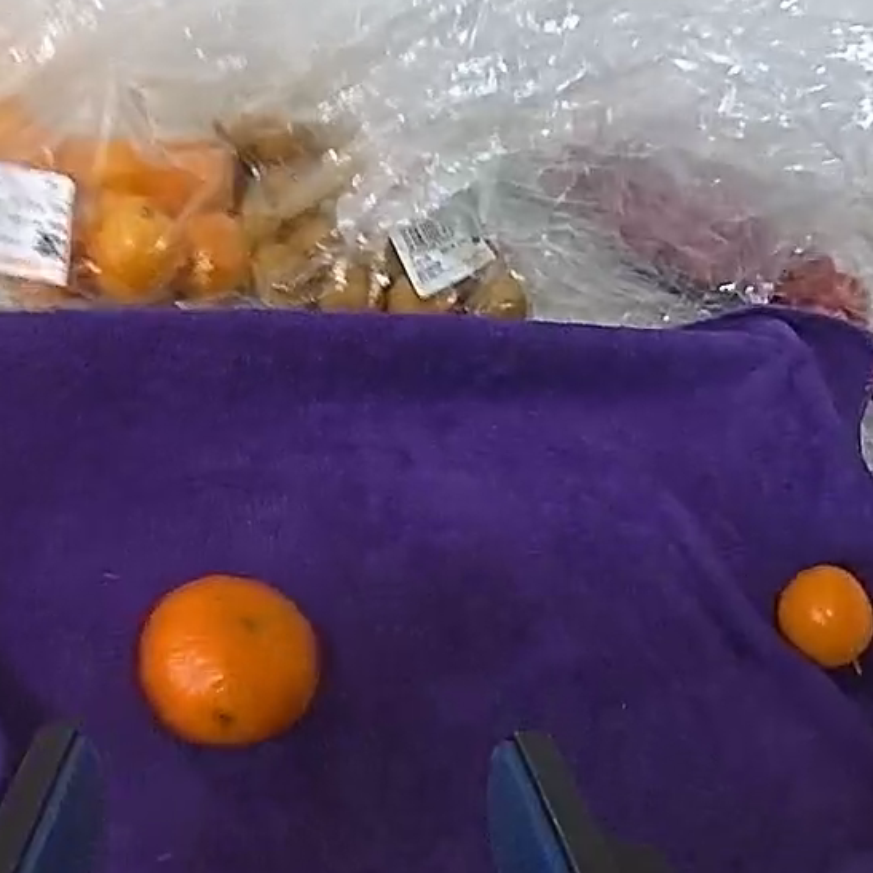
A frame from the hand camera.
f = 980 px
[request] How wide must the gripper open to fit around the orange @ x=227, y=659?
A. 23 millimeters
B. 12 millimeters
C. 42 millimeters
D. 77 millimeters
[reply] C
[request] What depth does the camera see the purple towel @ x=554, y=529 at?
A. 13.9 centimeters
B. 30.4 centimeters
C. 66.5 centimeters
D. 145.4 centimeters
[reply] B
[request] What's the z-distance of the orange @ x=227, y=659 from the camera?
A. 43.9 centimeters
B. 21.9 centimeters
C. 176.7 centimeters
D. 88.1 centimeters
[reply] B
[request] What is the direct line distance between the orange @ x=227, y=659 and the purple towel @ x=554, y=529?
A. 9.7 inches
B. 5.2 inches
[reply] B
